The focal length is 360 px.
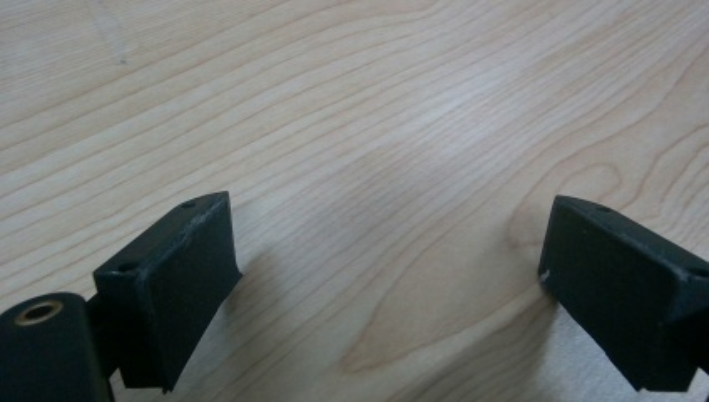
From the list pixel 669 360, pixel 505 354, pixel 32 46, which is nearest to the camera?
pixel 669 360

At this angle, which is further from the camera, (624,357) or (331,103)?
(331,103)

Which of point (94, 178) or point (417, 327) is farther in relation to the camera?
point (94, 178)

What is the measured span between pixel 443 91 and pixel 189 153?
9.2 cm

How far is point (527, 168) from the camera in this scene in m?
0.116

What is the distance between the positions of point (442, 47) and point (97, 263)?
0.457 feet

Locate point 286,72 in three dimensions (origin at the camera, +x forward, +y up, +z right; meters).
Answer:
(0.138, 0.049, -0.026)

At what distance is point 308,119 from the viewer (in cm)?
12.8

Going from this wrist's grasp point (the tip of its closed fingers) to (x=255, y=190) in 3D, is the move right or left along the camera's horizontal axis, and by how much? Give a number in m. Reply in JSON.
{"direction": "left", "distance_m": 0.041}

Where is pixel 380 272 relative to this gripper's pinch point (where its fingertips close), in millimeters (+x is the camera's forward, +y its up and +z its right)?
(-11, -13, -2)

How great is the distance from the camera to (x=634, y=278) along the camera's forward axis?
0.066 metres

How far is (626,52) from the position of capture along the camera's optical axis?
136 millimetres

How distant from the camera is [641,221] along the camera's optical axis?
4.20 inches

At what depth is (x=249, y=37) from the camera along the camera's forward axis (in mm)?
147

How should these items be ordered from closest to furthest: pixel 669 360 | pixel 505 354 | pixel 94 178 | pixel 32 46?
pixel 669 360 → pixel 505 354 → pixel 94 178 → pixel 32 46

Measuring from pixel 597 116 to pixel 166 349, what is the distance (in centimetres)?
14.3

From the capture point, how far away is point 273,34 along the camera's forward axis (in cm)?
14.7

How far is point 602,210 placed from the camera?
7.9cm

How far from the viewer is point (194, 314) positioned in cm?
7.4

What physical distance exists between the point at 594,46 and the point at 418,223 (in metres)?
0.103

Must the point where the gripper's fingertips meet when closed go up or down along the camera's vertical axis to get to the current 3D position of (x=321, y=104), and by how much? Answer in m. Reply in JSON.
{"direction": "up", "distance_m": 0.042}

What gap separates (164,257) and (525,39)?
14.7 centimetres

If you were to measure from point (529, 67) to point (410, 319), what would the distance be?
103mm

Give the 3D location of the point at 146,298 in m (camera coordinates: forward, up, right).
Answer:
(0.061, -0.016, -0.035)

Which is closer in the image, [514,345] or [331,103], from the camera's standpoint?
[514,345]

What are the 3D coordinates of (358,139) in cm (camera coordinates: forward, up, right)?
(12.3, 2.1, 0.1)

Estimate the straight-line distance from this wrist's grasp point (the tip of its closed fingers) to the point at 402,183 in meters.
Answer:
0.014
